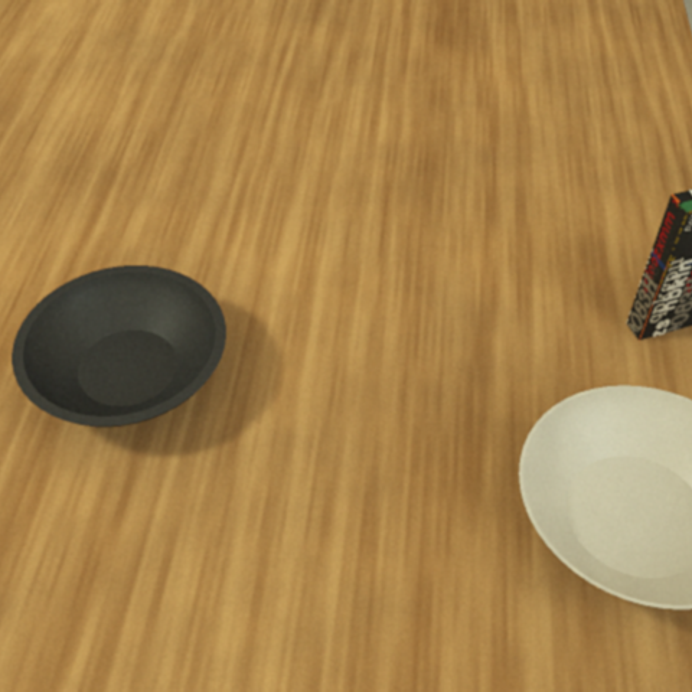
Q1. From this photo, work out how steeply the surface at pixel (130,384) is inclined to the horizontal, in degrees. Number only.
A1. 0

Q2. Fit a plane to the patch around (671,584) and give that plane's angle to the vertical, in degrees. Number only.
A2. 52

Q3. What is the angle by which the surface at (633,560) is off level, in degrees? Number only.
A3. 0

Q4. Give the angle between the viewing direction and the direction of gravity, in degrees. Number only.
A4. 41

